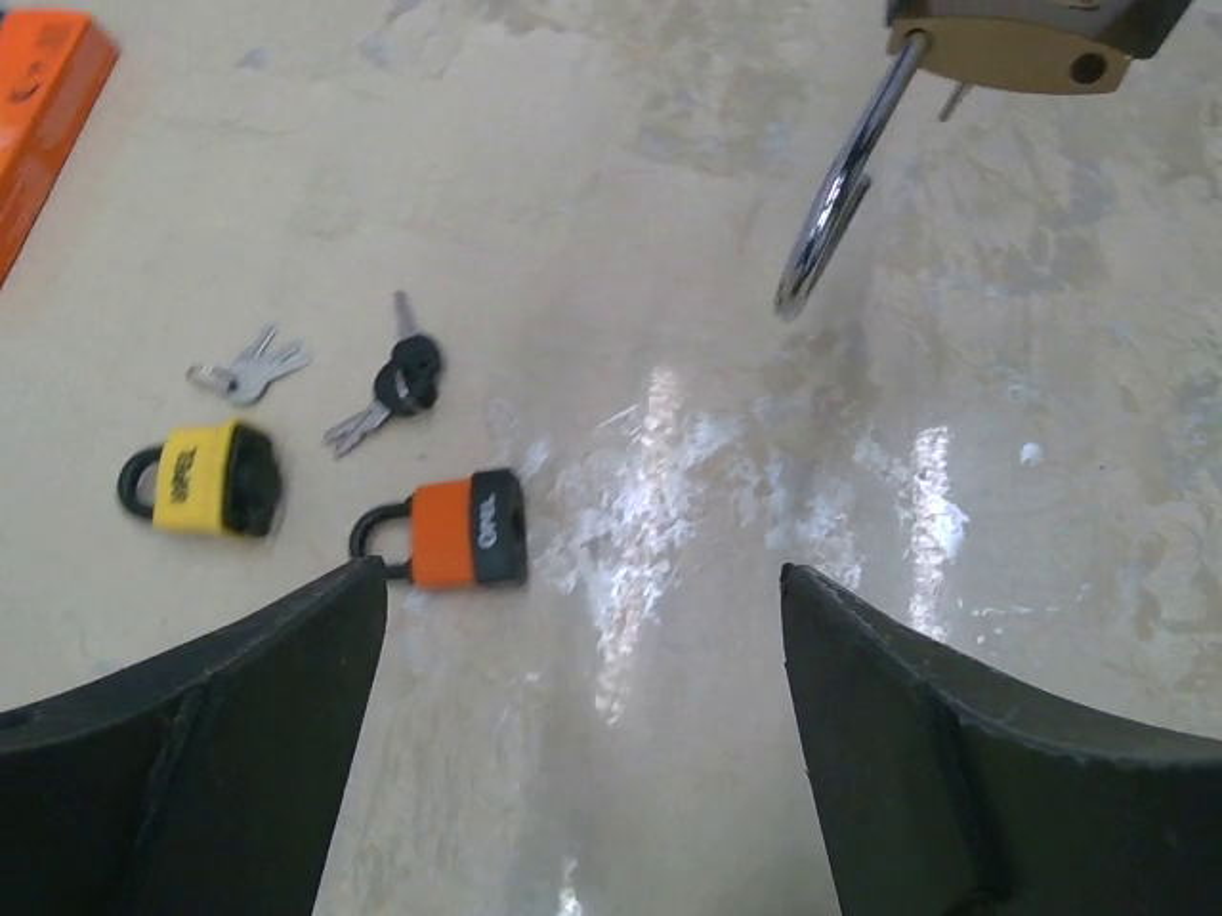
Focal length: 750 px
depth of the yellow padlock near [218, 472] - 29.6 centimetres.
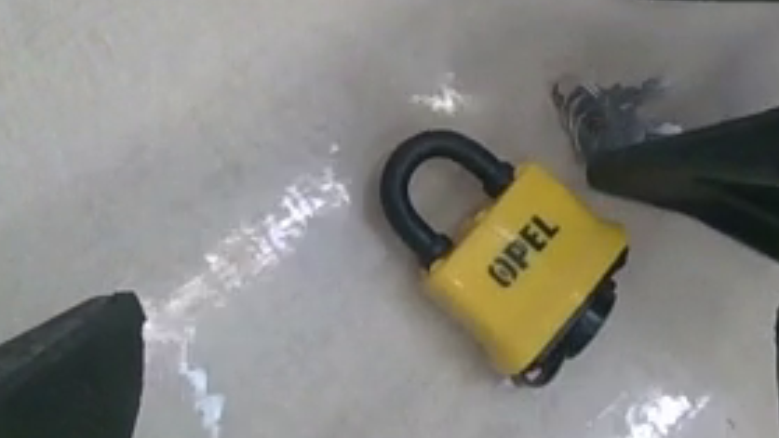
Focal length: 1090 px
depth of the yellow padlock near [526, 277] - 28.0 centimetres.
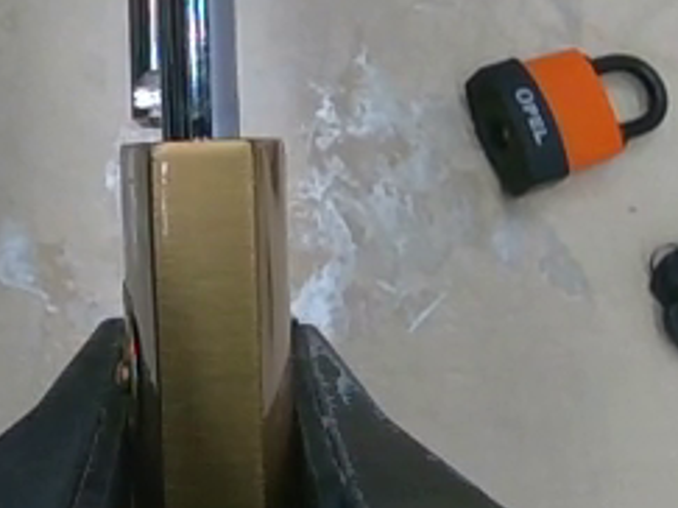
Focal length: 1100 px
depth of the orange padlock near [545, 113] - 37.4 centimetres.
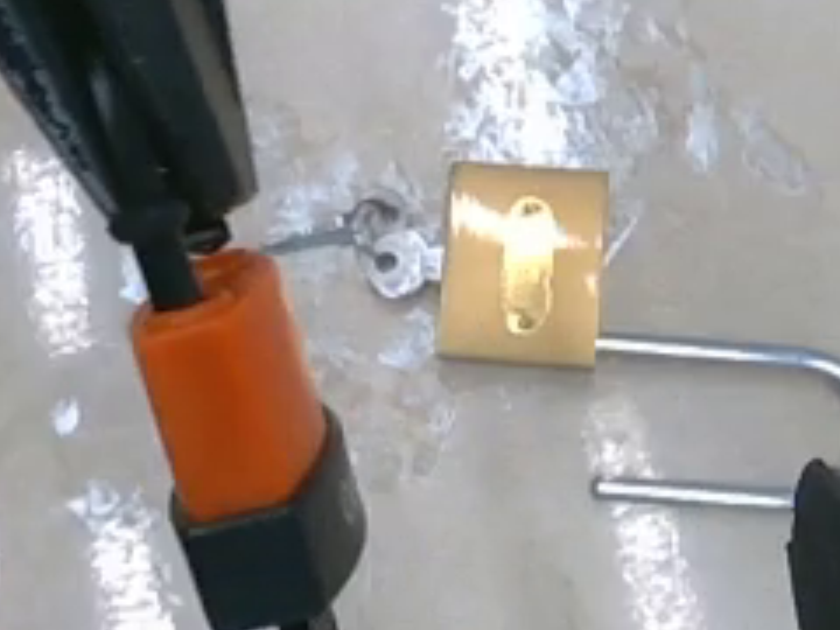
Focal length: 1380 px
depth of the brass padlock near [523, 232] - 39.0 centimetres.
